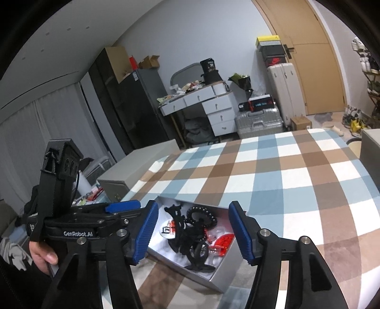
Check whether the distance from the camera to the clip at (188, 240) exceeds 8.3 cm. yes
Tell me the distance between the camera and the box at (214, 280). 10.7 cm
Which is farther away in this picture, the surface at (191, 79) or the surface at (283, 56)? the surface at (191, 79)
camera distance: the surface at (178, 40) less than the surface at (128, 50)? yes
